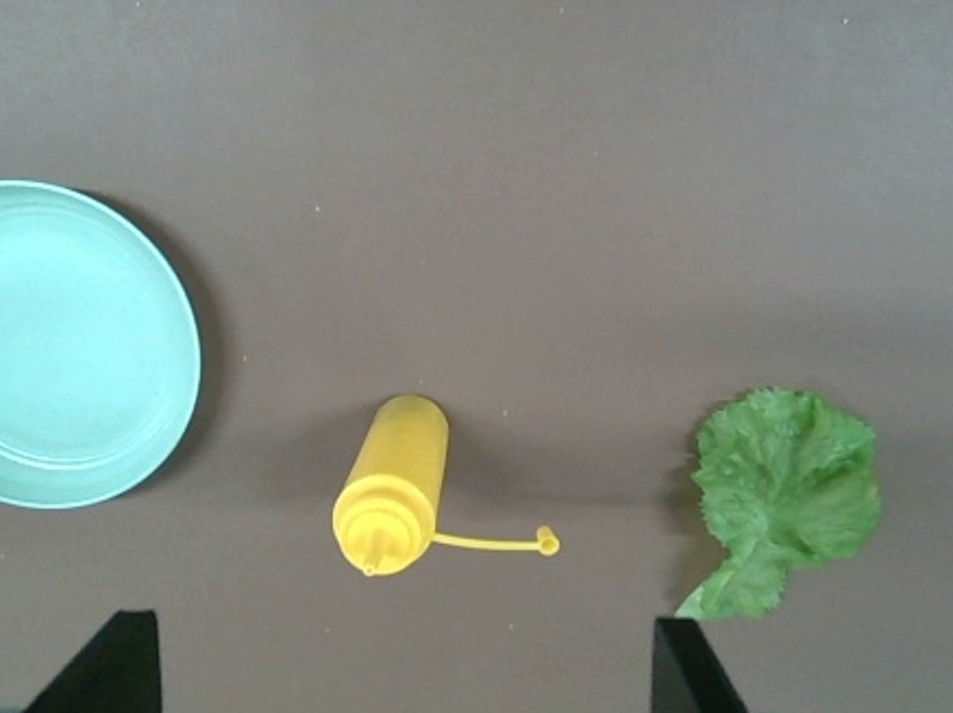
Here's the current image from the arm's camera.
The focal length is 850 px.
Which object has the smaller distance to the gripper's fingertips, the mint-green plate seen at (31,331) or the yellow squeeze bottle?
yellow squeeze bottle

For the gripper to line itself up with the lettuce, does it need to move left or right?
right

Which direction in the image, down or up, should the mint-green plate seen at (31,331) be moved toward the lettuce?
down

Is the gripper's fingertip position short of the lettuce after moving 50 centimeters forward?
No

